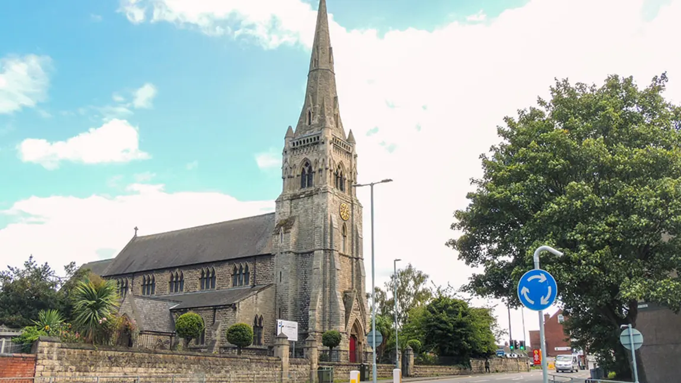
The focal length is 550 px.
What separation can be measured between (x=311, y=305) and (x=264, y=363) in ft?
45.6

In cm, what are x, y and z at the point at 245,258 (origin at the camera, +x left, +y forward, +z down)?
(837, 4888, 592)

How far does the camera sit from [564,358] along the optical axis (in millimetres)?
57875

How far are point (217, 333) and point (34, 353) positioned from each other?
75.2ft

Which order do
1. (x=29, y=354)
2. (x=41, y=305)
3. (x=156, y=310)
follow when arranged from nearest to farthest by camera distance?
(x=29, y=354), (x=41, y=305), (x=156, y=310)

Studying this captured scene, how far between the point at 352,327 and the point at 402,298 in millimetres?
27375

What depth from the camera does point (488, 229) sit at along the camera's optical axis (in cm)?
2717

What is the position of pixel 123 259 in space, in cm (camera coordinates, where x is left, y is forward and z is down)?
(2376, 6075, 749)

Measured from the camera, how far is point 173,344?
4391 centimetres

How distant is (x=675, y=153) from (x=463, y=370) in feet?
108

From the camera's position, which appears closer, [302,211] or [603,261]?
[603,261]

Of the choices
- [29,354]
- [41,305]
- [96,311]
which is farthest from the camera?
[41,305]

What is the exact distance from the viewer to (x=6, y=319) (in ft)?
119

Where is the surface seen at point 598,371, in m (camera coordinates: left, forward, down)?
(-14.14, 30.44, 9.86)

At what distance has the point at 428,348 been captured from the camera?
166 feet

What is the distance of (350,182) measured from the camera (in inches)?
2040

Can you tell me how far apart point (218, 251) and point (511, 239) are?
32.7 meters

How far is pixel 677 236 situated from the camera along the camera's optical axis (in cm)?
2147

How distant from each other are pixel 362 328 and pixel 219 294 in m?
12.6

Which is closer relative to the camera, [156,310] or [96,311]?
[96,311]

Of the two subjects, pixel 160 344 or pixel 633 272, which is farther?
pixel 160 344

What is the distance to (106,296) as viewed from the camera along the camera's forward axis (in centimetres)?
2575

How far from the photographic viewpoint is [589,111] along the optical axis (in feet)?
84.0
